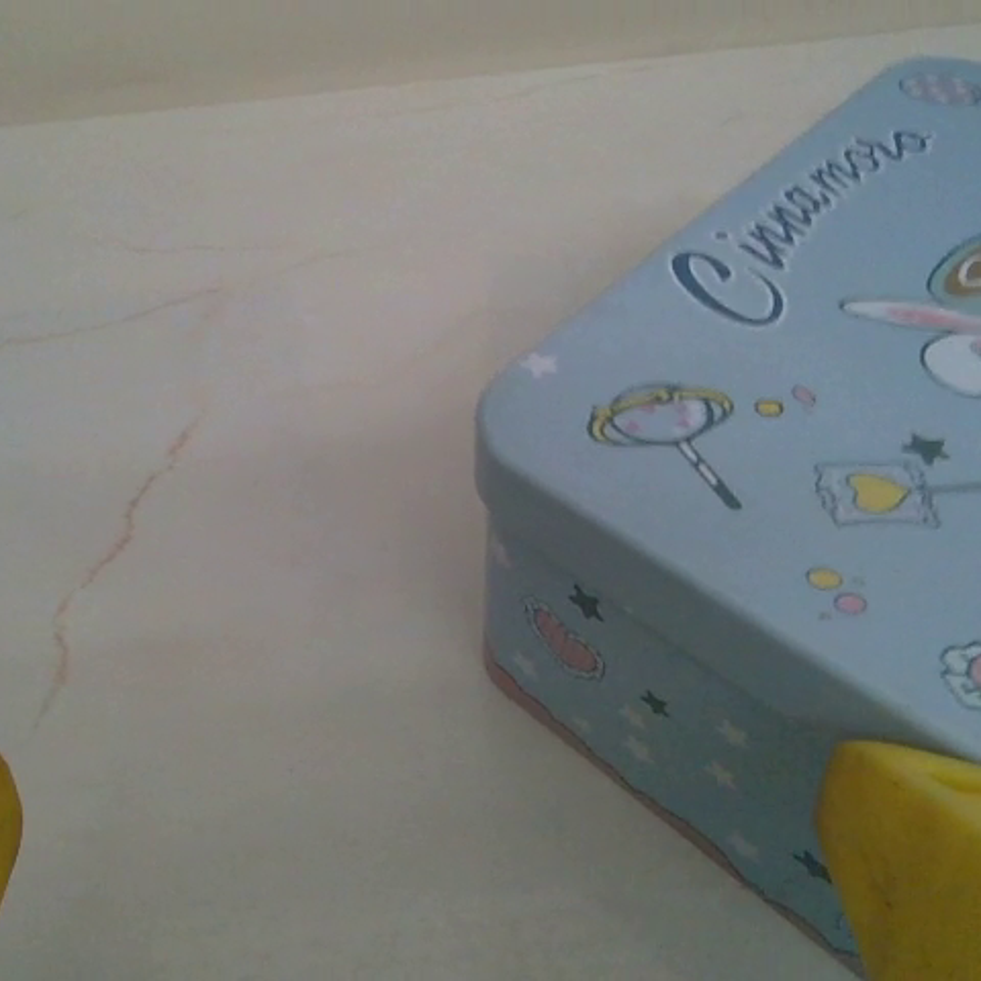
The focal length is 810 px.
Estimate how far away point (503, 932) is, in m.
0.147
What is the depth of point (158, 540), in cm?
21.3
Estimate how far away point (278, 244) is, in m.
0.302
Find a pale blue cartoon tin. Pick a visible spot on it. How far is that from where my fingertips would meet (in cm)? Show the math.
Where the fingertips would meet: pixel (416, 783), depth ~ 9.3 cm
Pale blue cartoon tin: pixel (765, 475), depth ~ 11.5 cm
Forward = object depth - fingertip depth = 11.5 - 9.3 = 2.2 cm
Right of the fingertips ~ 5.1 cm
Down from the fingertips ~ -3.6 cm
Straight-line distance = sqrt(forward**2 + right**2 + down**2) = sqrt(2.2**2 + 5.1**2 + (-3.6)**2) = 6.6 cm
